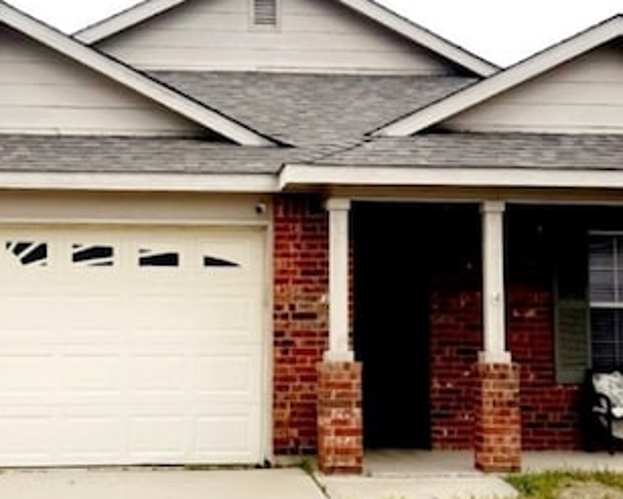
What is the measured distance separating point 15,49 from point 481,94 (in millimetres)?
4680

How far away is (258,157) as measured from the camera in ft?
28.3

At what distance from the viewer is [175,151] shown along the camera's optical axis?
343 inches

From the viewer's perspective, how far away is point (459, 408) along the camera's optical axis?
9.34 meters

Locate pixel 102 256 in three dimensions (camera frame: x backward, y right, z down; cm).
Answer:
(-834, -195, 7)

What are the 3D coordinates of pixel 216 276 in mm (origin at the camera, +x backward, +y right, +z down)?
(-8483, -900, 256)

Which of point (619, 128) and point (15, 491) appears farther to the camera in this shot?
point (619, 128)

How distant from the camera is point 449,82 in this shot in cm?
1197

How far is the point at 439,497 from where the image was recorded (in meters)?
7.21

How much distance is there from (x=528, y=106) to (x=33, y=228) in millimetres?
4981

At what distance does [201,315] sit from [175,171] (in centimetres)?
137

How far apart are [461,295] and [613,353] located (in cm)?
169

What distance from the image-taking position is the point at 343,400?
7912 mm

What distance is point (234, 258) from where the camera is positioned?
8.52 meters

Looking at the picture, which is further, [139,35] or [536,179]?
[139,35]

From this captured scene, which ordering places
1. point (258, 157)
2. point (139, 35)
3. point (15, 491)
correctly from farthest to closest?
point (139, 35)
point (258, 157)
point (15, 491)

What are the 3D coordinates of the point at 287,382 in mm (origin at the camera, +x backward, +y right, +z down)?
(-8331, -229, 1217)

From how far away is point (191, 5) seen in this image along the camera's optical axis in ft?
38.7

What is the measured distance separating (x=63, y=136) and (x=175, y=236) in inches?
63.6

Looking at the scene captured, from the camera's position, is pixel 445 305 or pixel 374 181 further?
pixel 445 305

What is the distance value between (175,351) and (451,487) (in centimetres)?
271

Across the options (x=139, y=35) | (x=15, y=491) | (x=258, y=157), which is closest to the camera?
(x=15, y=491)

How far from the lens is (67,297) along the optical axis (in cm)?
826
